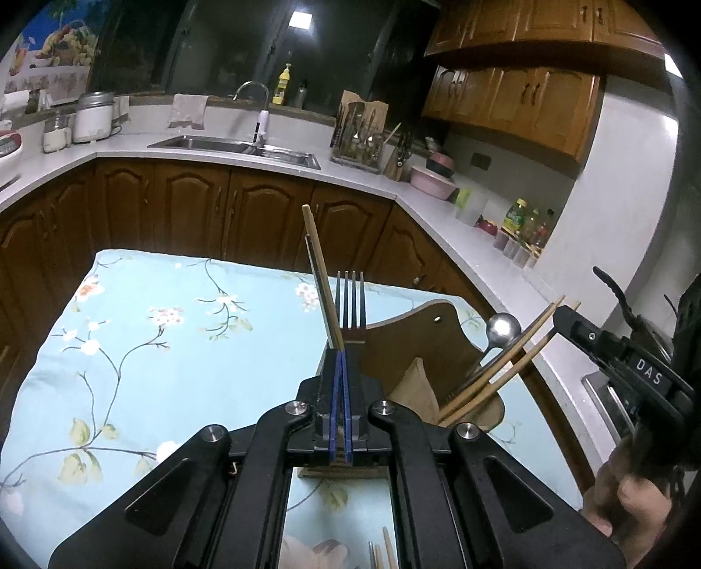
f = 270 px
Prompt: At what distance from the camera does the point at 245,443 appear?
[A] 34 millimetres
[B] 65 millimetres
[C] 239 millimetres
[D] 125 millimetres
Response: B

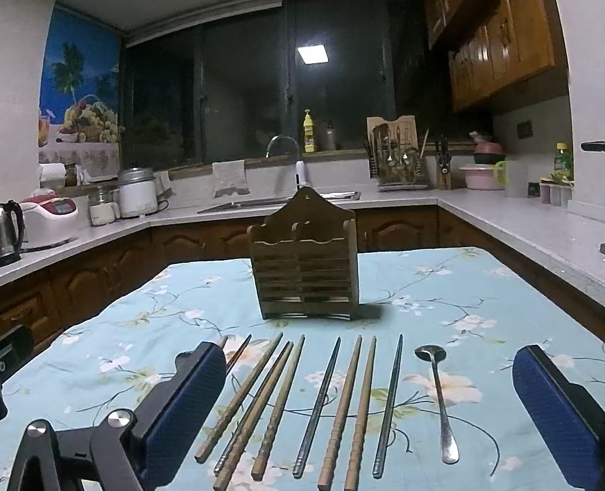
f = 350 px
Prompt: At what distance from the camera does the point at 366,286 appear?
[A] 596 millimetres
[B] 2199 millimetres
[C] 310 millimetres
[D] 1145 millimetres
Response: A

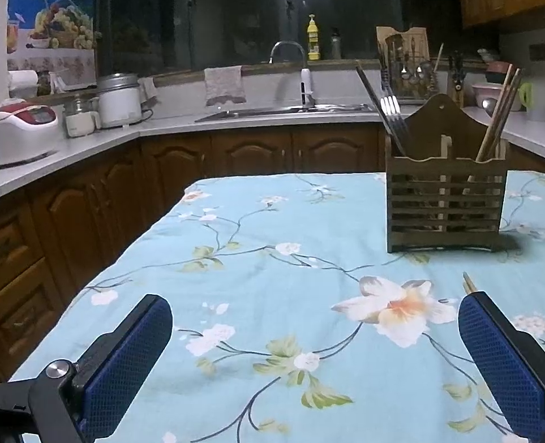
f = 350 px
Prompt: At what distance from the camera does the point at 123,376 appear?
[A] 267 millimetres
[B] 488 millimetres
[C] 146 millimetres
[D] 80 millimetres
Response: D

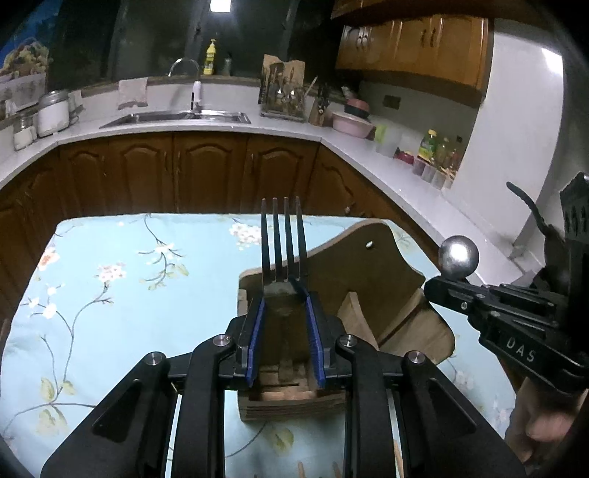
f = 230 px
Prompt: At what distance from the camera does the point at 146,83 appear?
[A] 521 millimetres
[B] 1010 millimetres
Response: B

